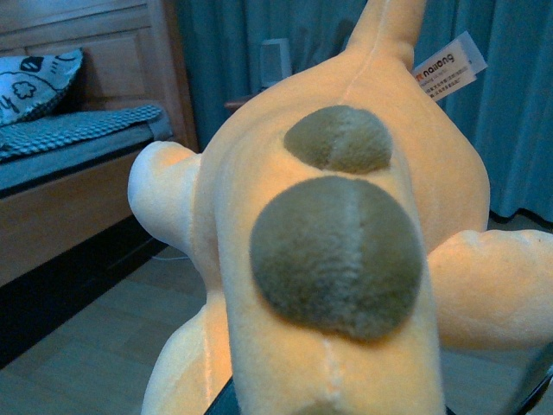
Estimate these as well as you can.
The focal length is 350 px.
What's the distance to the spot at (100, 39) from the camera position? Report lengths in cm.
110.7 centimeters

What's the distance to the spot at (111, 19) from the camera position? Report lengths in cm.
106.1 centimeters

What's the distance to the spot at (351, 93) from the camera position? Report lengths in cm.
12.7 centimeters

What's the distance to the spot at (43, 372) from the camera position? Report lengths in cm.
88.2 centimeters

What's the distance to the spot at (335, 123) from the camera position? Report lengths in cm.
6.3 centimeters

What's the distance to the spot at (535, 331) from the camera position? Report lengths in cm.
9.8 centimeters

